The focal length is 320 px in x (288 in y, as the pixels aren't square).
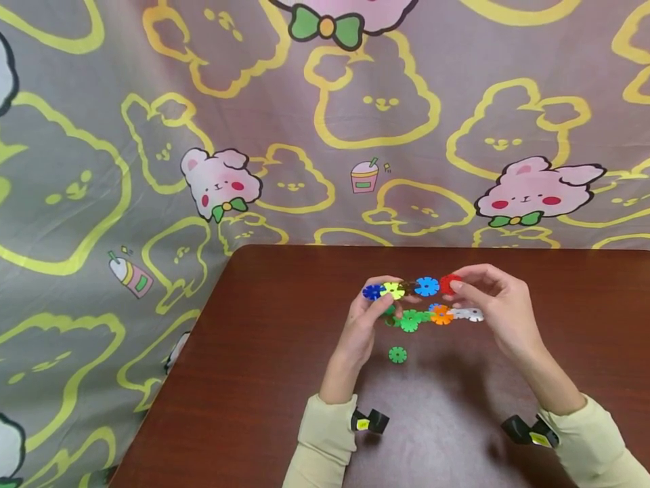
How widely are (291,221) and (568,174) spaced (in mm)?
556

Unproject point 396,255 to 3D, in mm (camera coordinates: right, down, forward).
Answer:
(183, 31, 798)

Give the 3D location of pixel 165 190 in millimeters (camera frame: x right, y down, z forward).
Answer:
(-265, -100, 555)

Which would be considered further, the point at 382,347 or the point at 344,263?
the point at 344,263

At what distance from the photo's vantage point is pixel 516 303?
34.6 centimetres

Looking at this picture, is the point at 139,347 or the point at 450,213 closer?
the point at 139,347

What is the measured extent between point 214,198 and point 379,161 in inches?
14.74

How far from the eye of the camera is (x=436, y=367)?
0.56 metres

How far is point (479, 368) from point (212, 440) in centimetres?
46.5

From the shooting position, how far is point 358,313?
1.416ft

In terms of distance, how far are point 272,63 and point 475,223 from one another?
1.661ft

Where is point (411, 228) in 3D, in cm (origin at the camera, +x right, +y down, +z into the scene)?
(19.7, -4.0, 71.5)

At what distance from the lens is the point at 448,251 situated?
765 mm

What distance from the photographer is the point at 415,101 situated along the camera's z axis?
464mm

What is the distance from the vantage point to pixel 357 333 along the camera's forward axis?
0.41 m

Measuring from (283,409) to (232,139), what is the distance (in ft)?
1.78

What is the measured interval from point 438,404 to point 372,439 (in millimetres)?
123

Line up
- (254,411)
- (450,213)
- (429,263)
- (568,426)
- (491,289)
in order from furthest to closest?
(429,263), (450,213), (254,411), (491,289), (568,426)

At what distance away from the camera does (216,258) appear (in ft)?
2.52

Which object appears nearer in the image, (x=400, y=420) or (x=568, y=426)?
(x=568, y=426)

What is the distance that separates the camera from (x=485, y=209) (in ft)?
2.04

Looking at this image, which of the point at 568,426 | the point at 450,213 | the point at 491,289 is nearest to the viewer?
the point at 568,426

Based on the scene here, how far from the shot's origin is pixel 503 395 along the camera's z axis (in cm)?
50.2
